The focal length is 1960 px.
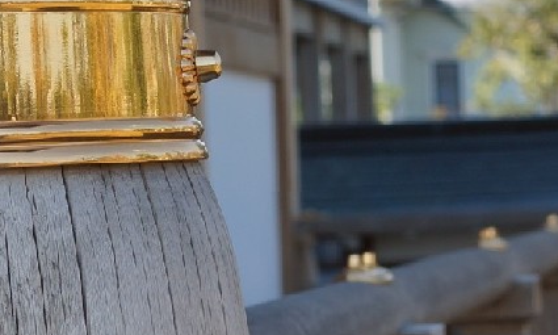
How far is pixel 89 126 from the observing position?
43.8 inches

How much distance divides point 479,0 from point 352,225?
29.3 metres

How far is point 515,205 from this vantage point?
553 inches

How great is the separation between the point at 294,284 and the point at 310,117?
10961 millimetres

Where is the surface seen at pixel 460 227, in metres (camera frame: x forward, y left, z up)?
(11.58, -1.07, -0.36)

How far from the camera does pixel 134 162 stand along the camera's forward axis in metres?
1.14

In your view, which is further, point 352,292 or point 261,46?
point 261,46

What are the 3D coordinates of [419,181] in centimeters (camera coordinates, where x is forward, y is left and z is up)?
(1511, -109, -11)

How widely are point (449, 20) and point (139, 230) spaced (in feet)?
125

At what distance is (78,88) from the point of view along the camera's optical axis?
3.67 feet

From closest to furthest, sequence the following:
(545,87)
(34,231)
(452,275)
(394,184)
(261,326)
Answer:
(34,231) → (261,326) → (452,275) → (394,184) → (545,87)

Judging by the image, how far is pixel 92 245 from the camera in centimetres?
108

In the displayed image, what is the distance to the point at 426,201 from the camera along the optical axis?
14.5m

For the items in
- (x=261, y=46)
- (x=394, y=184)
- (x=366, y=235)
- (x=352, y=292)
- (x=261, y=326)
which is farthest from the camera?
(x=394, y=184)

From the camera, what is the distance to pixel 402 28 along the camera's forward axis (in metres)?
39.3

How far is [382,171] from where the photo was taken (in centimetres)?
1532

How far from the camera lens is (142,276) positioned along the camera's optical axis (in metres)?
1.09

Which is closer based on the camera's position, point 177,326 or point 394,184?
point 177,326

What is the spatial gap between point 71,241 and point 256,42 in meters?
6.60

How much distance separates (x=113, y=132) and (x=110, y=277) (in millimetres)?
92

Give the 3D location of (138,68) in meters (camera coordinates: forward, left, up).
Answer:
(1.15, 0.08, 0.06)

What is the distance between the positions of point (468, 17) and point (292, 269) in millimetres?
33927

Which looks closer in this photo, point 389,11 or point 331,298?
point 331,298
